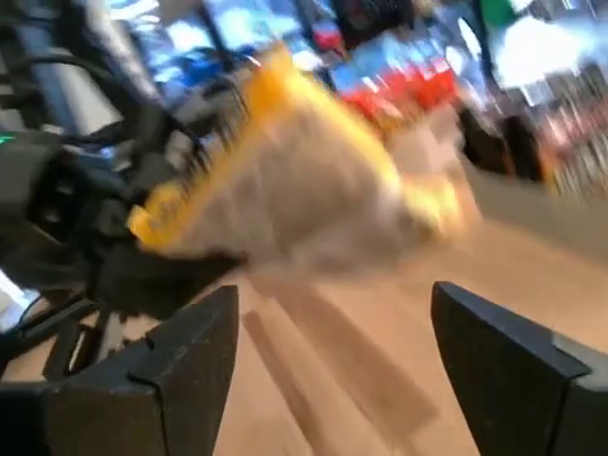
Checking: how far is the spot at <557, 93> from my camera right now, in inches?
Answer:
14.6in
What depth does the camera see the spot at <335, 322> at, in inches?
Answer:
15.7in
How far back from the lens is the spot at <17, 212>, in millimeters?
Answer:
205mm
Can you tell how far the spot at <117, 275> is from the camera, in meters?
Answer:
0.224m
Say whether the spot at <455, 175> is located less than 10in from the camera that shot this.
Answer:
no
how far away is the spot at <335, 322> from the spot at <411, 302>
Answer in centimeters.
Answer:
7.5cm
